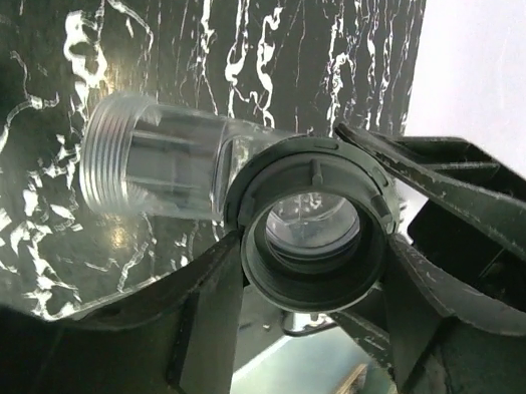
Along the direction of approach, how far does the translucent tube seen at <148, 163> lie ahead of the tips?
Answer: It's 2.6 centimeters.
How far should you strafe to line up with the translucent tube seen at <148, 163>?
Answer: 6.6 centimeters to the left to line up with the translucent tube seen at <148, 163>.
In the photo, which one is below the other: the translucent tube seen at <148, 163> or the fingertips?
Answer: In the photo, the fingertips are below the translucent tube seen at <148, 163>.
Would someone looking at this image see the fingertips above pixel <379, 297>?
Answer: Yes.
